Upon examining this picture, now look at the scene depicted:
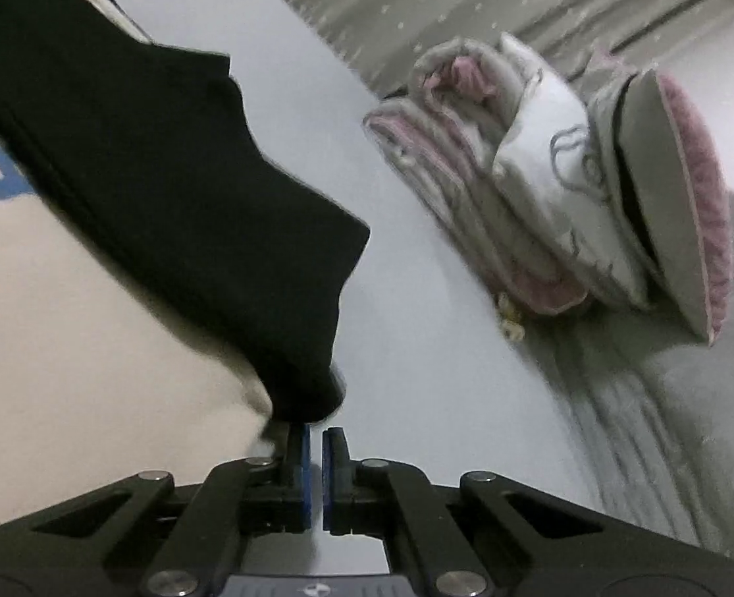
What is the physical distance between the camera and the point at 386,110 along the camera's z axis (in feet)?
2.569

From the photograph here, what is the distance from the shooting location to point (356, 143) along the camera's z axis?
592 millimetres

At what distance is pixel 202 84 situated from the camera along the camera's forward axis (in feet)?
0.795

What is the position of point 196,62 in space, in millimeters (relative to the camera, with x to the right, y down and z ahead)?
(-93, -135, 244)

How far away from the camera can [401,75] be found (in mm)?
2174

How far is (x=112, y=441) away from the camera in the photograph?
94mm

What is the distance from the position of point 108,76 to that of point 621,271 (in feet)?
2.450

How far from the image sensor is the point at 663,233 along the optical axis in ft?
2.054

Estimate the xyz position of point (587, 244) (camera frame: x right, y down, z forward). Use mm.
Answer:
(336, -84, 691)

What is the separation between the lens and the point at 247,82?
36.7 cm

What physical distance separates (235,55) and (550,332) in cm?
69.1

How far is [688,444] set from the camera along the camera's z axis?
0.493 metres

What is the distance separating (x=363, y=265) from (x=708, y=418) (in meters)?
0.502

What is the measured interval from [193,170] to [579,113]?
0.748m

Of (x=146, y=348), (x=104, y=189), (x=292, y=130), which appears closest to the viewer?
(x=146, y=348)

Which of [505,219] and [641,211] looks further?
[505,219]

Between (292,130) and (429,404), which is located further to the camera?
(292,130)

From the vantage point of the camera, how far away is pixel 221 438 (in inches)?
4.70

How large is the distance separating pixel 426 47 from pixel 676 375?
6.569 ft

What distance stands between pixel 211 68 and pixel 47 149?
15.2 cm

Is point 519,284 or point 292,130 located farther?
point 519,284

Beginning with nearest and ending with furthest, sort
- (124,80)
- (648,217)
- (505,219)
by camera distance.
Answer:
1. (124,80)
2. (648,217)
3. (505,219)

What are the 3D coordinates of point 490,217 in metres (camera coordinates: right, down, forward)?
(0.201, -0.132, 0.774)
